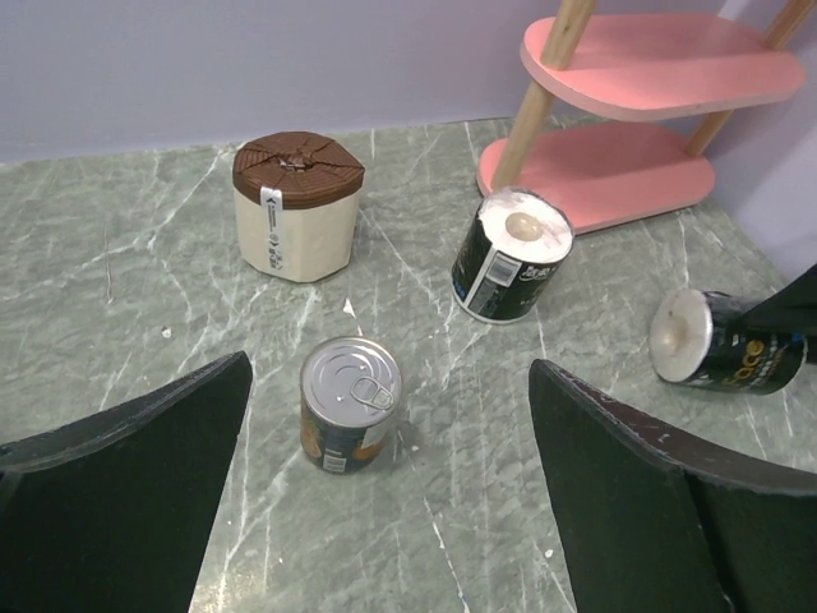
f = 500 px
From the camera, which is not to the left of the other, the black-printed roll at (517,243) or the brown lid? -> The black-printed roll.
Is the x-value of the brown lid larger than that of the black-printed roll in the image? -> No.
